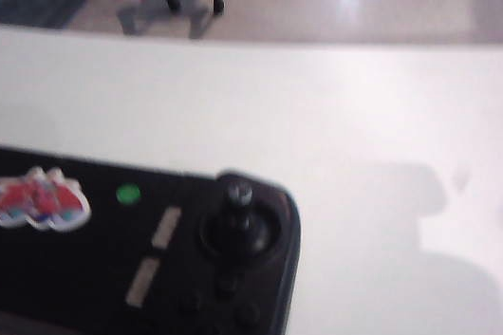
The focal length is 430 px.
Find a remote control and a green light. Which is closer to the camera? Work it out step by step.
Remote control: pixel (171, 268), depth ≈ 14.8 cm
Green light: pixel (128, 194), depth ≈ 18.3 cm
Comparison: 14.8 < 18.3
Closer: remote control
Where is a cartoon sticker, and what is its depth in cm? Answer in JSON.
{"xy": [42, 199], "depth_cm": 18.6}
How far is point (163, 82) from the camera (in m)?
0.28
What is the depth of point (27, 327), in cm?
16.0
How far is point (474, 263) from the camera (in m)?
0.17
